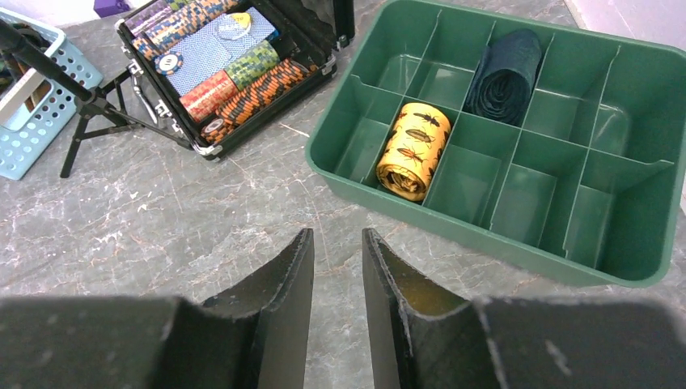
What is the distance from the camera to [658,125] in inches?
12.92

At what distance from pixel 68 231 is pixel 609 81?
0.656 meters

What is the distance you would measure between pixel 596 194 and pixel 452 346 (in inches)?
15.97

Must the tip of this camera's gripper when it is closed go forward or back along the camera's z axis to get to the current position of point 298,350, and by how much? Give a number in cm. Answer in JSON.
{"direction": "back", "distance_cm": 5.5}

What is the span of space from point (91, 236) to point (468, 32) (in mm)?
514

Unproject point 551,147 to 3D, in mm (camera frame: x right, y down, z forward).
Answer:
(202, -46, 334)

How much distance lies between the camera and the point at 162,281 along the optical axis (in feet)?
1.309

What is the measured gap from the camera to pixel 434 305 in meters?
0.072

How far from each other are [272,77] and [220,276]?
24.5 cm

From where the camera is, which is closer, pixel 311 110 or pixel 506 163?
pixel 506 163

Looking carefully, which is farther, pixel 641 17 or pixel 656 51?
pixel 641 17

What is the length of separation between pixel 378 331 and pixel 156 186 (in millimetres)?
440

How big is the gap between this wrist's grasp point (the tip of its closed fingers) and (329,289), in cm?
23.4

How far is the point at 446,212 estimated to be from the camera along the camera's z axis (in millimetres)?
380

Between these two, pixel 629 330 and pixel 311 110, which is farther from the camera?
pixel 311 110

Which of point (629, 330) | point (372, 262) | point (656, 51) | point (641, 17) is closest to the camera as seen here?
point (629, 330)

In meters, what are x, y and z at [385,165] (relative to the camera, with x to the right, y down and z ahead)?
(0.043, -0.029, 0.337)

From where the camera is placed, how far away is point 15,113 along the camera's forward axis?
443 mm

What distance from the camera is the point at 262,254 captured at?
393mm

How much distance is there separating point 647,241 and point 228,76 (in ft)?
1.509

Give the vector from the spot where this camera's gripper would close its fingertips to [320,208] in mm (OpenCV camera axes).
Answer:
(-22, -2, 253)

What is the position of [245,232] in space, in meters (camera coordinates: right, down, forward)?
(-0.111, 0.043, 0.405)

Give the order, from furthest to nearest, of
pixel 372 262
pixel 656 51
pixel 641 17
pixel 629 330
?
pixel 641 17
pixel 656 51
pixel 372 262
pixel 629 330

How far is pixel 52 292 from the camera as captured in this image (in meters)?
0.414

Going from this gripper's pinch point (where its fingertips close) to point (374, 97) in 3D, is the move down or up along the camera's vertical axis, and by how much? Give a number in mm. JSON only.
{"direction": "up", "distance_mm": 124}

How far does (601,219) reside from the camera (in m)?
0.350

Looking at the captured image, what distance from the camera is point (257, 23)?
0.489 meters
